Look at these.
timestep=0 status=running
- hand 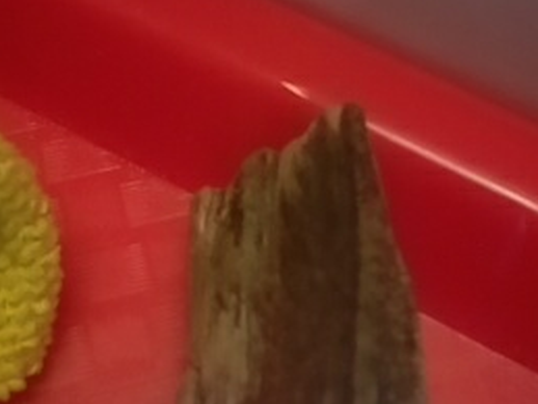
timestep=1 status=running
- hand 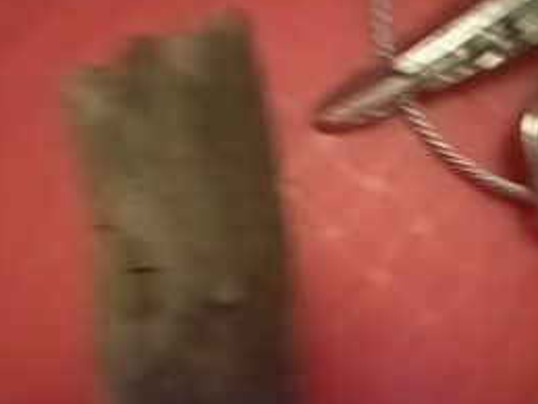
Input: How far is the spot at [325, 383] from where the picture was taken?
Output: 8.9 centimeters
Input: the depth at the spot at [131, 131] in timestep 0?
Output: 9.2 centimeters
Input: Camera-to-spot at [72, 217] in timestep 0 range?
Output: 9.0 centimeters
